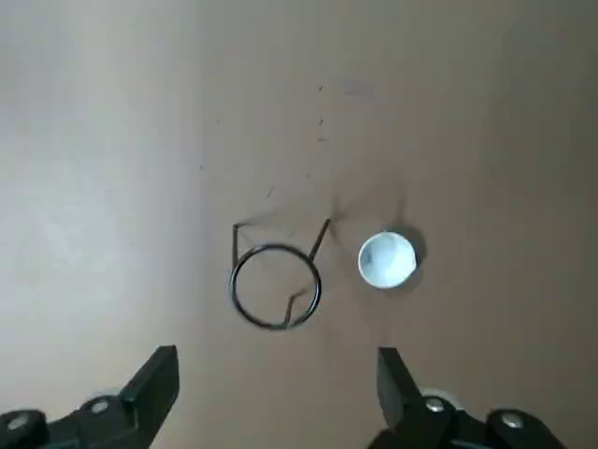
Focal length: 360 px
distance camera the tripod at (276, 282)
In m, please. ~0.448 m.
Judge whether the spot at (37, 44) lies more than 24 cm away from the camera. Yes.
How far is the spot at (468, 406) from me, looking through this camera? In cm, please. ~48.2 cm.
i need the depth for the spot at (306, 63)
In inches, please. ~15.5 in.
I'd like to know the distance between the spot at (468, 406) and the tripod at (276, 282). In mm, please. ~311 mm.
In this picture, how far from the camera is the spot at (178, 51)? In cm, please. ~39.2 cm.
